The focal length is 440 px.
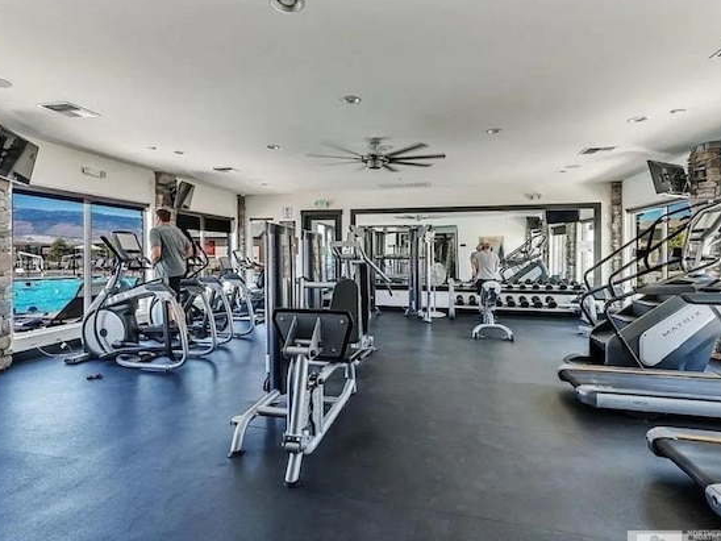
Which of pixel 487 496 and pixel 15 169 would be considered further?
pixel 15 169

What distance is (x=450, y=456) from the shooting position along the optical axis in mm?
2740

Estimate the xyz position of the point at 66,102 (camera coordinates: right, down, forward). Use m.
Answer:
(-2.64, -1.51, 3.96)

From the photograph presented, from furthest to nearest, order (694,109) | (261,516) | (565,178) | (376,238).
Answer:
1. (376,238)
2. (565,178)
3. (694,109)
4. (261,516)

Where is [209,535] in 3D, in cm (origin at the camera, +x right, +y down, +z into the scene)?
(-68, 119, 197)

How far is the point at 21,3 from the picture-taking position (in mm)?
2418

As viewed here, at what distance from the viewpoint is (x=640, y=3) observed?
2.42m

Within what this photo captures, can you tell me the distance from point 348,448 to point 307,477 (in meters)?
0.44

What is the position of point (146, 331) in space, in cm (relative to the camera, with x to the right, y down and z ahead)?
(-265, 75, 544)

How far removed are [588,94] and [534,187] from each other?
518cm

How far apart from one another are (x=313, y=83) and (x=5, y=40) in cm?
204

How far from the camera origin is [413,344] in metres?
6.16

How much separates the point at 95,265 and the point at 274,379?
442cm

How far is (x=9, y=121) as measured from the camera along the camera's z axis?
4.57 meters

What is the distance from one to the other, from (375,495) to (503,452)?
0.97 meters

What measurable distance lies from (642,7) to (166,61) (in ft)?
9.95

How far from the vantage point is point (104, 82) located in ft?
11.6

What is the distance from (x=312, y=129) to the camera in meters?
4.89

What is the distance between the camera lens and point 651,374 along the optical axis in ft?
12.1

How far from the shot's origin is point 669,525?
2.03 meters

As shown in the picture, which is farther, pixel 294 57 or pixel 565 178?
pixel 565 178

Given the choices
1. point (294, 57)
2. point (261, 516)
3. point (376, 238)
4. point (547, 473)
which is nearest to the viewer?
point (261, 516)

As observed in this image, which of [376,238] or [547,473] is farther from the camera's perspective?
[376,238]
